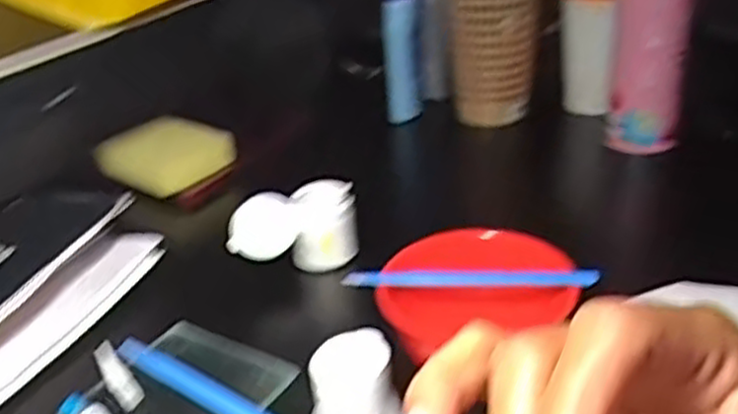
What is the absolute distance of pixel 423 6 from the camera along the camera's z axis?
0.757m

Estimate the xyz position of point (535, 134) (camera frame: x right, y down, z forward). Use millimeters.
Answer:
(164, -71, 758)

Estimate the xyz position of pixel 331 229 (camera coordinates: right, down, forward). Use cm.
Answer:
(-2.7, 1.6, 55.2)

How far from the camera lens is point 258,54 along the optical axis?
860 millimetres

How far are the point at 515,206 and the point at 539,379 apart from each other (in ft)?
2.076

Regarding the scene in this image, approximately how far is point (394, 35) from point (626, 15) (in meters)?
0.231

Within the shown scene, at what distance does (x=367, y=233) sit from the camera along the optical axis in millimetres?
960

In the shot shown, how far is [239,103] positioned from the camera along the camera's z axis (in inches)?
34.83

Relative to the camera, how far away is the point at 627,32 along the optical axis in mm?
618

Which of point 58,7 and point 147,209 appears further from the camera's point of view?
point 147,209

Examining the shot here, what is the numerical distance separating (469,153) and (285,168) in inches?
9.32

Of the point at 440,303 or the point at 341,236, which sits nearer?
the point at 440,303

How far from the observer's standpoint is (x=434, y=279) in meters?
0.445

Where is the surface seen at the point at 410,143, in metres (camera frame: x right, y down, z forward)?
(0.047, -0.071, 0.861)

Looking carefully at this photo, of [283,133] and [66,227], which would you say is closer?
[66,227]

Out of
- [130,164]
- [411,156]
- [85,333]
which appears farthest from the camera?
[411,156]

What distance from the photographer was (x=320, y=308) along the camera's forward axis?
584mm

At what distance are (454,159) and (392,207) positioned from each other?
0.131 meters

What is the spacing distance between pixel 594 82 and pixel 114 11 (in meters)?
0.465

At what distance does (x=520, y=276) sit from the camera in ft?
1.434

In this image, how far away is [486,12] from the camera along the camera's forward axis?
70.0 centimetres

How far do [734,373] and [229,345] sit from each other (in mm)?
339

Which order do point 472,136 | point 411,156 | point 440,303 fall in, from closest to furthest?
point 440,303 → point 472,136 → point 411,156
